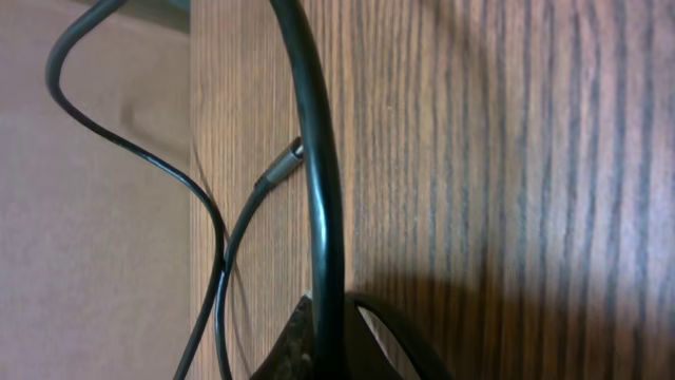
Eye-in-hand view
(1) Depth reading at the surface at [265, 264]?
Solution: approx. 0.166 meters
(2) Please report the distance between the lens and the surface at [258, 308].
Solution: approx. 0.171 meters
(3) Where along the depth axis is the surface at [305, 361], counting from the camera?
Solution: approx. 0.061 meters
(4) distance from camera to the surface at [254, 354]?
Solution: approx. 0.175 meters
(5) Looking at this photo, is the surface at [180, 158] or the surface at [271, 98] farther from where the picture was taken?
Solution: the surface at [180, 158]
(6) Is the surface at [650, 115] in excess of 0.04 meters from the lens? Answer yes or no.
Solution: yes
